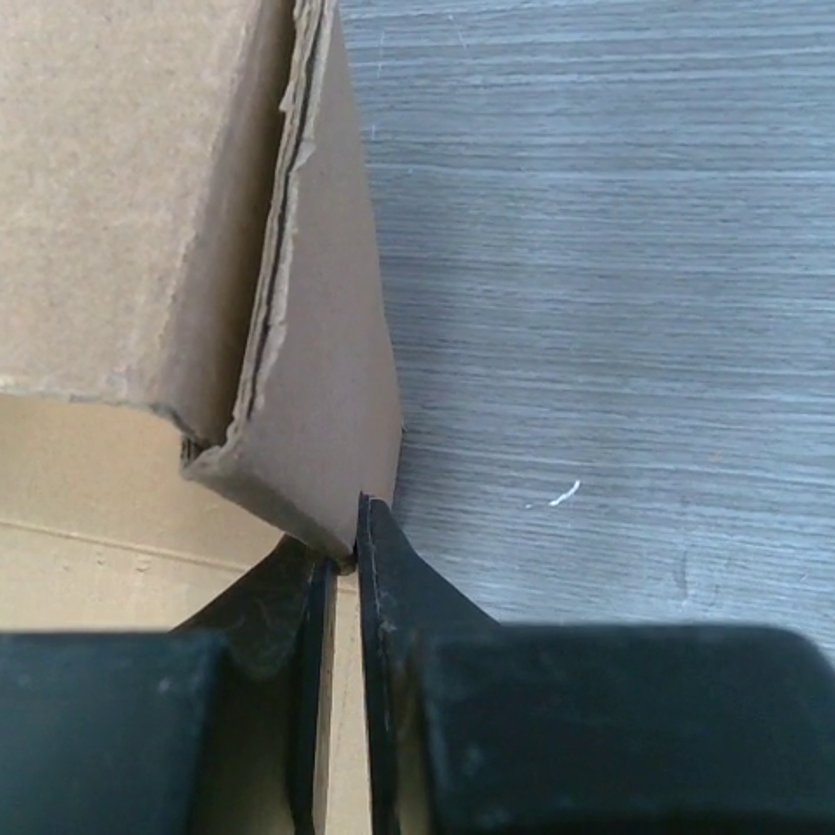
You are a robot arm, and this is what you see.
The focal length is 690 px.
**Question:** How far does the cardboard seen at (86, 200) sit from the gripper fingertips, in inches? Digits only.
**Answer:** 3.6

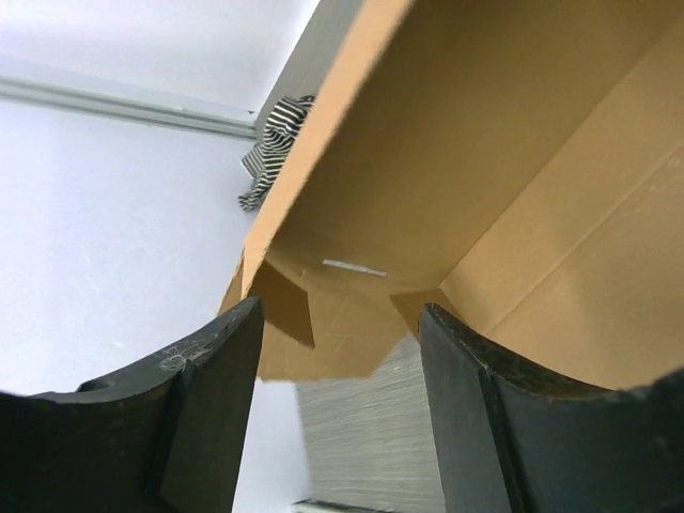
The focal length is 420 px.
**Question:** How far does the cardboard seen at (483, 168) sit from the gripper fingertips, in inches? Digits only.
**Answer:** 7.4

